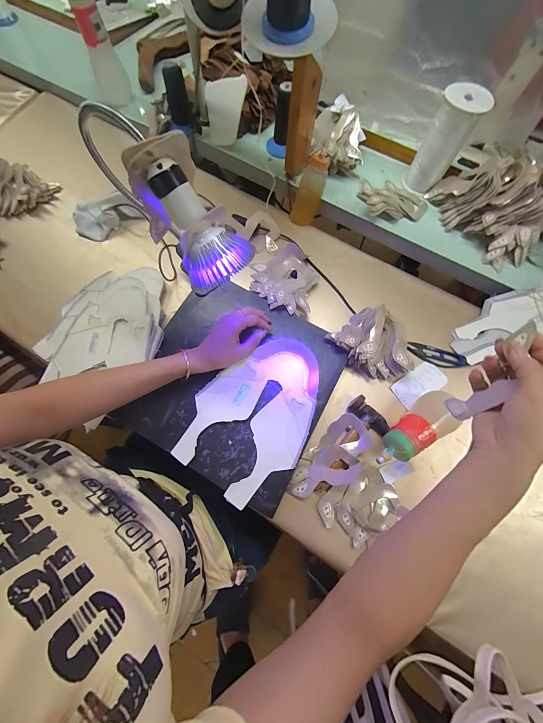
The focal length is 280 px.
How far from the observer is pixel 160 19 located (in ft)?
2.496

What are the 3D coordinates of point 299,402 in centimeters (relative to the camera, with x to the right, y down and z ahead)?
(4.4, 6.5, 44.3)

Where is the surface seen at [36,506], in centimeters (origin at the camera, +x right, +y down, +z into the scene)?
(-17.9, 11.1, 21.0)

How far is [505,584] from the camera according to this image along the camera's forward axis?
0.400 metres

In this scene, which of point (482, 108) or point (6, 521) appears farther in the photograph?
point (482, 108)

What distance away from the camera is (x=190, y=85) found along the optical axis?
593 millimetres

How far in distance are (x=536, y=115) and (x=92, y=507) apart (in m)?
0.978

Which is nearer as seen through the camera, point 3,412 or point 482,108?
point 3,412

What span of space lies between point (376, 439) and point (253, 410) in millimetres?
206

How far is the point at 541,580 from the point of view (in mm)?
399

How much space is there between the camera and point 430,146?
538 millimetres

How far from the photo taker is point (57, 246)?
21.95 inches

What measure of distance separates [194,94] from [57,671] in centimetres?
86.6

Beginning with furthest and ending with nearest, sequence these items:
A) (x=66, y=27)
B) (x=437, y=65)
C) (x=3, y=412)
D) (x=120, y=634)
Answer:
(x=66, y=27), (x=437, y=65), (x=3, y=412), (x=120, y=634)

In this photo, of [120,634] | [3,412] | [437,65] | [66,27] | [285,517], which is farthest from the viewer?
[66,27]

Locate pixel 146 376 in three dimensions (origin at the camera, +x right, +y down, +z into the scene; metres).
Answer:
(-0.180, 0.022, 0.398)

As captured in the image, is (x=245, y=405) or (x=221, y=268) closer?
(x=221, y=268)

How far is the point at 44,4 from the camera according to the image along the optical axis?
74.6 centimetres

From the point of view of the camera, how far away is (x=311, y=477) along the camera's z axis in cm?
42.1

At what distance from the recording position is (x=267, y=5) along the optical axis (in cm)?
37.4

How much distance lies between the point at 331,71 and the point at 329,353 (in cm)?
61.1

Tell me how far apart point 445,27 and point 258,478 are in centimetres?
84.4

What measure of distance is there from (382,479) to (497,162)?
57.8cm
